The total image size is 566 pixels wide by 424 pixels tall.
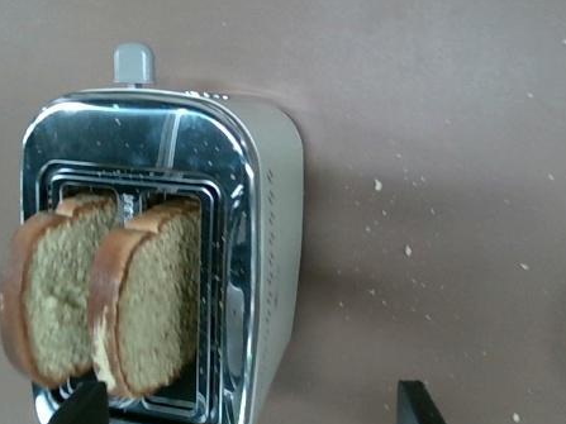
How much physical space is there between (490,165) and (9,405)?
22.97 inches

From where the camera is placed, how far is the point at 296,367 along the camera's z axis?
1.608 feet

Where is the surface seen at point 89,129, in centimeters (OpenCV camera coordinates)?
(-11.1, -4.7, 28.1)

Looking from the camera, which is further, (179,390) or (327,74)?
(327,74)

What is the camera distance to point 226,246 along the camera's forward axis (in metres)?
0.281

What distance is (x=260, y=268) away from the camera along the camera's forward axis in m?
0.290

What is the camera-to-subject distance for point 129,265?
25.4cm

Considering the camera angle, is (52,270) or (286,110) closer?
(52,270)

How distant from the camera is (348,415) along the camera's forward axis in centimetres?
48.9

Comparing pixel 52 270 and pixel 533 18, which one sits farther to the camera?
pixel 533 18

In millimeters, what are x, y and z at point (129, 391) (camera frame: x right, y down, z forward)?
(-84, 98, 268)

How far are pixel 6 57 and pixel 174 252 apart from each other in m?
0.334

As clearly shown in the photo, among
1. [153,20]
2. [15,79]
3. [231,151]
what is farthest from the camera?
[15,79]

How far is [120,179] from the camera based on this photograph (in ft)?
0.932

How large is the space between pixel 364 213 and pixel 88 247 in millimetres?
244

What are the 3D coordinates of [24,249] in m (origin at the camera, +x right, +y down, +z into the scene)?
(-0.136, 0.020, 0.258)

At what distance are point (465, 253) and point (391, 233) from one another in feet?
0.219

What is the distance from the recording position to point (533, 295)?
1.415 ft

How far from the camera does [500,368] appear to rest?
0.450 meters

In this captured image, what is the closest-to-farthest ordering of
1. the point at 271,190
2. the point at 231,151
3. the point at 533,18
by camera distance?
1. the point at 231,151
2. the point at 271,190
3. the point at 533,18

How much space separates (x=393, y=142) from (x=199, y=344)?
0.795 feet

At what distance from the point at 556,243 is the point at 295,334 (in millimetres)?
250

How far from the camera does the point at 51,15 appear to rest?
467mm
